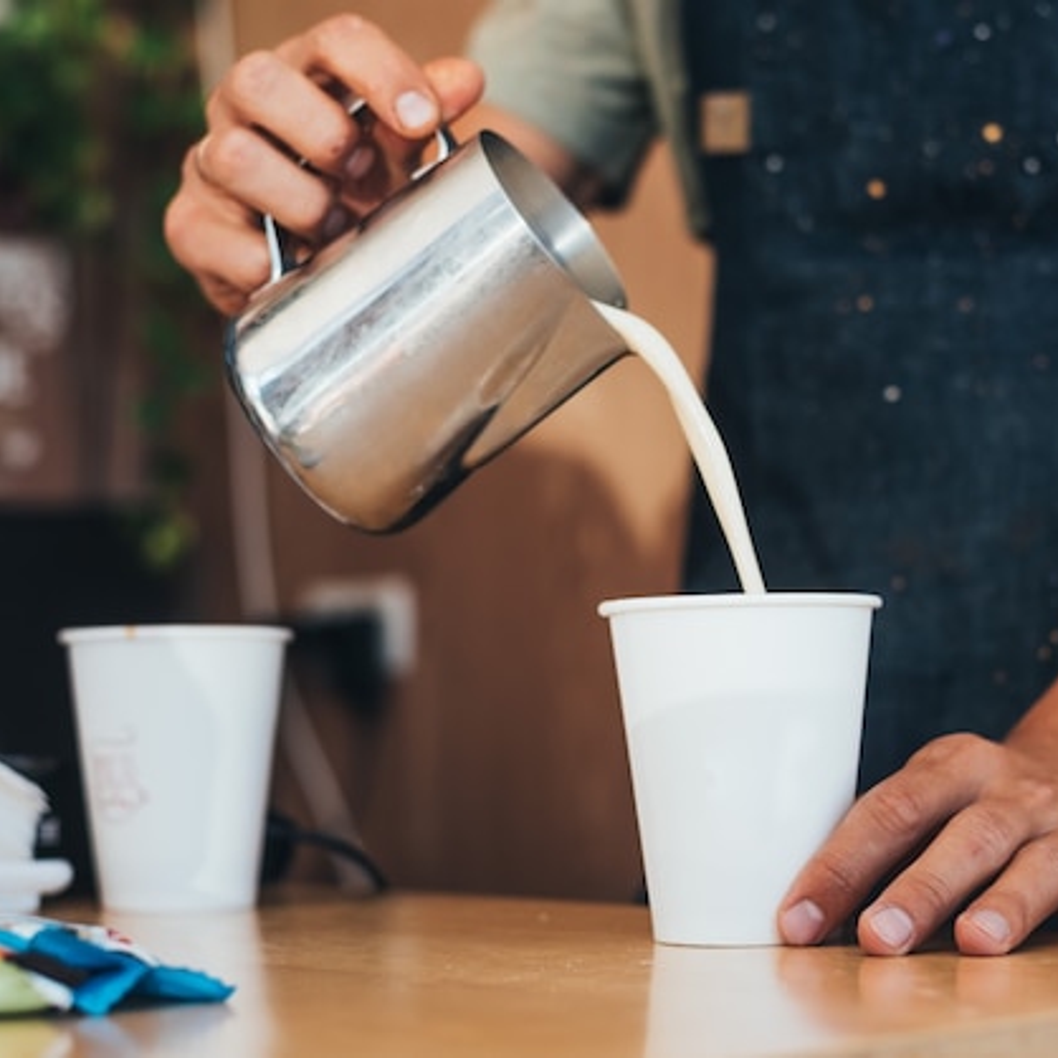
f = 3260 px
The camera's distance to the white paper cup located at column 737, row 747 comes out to 0.920 m.
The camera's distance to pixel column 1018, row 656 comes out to 1.242 m.
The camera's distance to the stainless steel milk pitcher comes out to 1.042 m.
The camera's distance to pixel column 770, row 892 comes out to 0.928 m.
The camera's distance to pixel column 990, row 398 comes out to 1.259 m.
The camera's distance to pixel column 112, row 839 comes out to 1.119 m.
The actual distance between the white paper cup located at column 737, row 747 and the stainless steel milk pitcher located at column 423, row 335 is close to 0.198 m.
